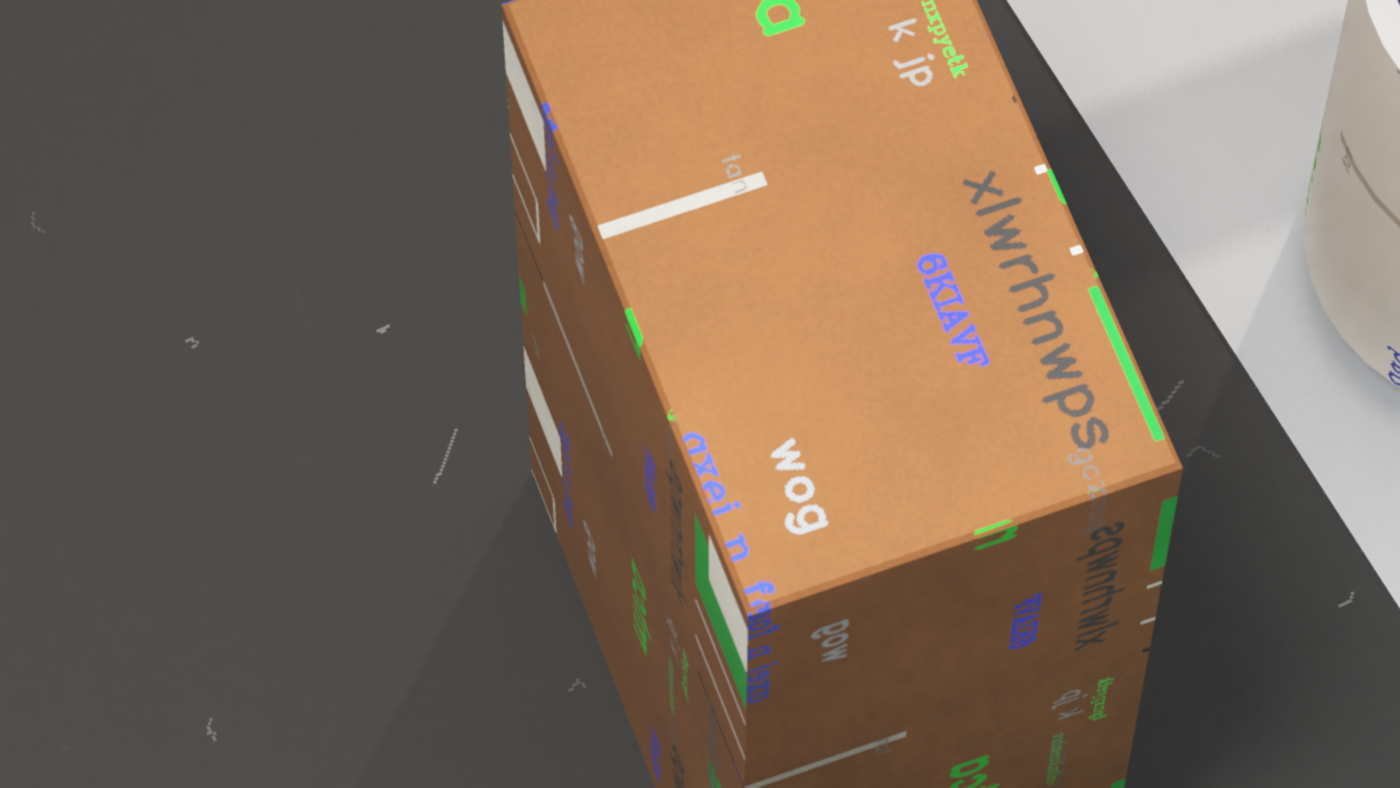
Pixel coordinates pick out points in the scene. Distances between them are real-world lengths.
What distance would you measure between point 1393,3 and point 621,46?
0.137 meters

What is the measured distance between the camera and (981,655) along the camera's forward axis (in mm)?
833

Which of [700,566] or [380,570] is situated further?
[380,570]

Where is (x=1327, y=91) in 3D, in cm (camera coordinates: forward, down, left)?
(100.4, -5.2, -10.7)

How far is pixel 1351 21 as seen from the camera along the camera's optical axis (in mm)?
913

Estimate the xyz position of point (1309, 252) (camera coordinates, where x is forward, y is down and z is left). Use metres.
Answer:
(0.980, -0.024, -0.102)

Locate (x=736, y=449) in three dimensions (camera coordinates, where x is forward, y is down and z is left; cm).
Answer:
(79.7, 0.8, -0.5)

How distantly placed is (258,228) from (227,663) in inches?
3.13

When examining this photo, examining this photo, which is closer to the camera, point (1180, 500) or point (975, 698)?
point (975, 698)

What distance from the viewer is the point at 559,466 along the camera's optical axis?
3.070 ft

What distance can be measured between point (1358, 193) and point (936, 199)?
143 mm

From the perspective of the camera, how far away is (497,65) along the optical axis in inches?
39.64

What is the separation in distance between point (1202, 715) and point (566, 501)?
0.110m

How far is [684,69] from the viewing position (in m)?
0.822

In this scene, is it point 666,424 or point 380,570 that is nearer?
point 666,424

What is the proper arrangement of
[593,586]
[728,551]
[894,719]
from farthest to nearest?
[593,586] > [894,719] > [728,551]

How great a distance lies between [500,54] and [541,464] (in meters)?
0.086

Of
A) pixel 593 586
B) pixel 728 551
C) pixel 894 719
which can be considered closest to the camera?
pixel 728 551

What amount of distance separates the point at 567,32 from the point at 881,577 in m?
0.092

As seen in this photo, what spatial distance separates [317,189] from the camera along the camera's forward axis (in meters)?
0.997

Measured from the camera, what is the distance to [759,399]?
0.801 m

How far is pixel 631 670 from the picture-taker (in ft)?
3.054

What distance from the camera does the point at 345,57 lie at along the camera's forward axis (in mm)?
1007
